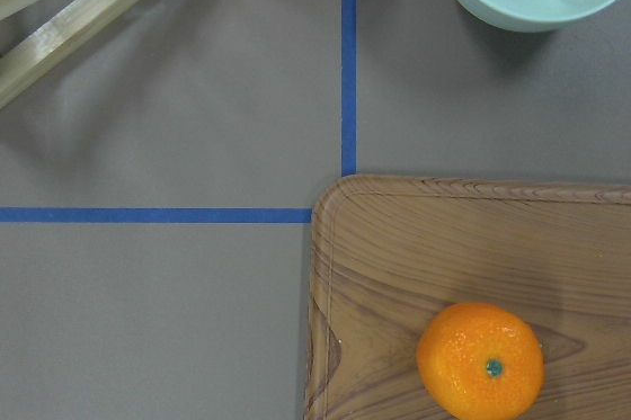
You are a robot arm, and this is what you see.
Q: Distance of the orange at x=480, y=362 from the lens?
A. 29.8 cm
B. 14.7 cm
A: A
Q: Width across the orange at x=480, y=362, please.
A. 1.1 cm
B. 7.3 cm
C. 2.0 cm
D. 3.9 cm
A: B
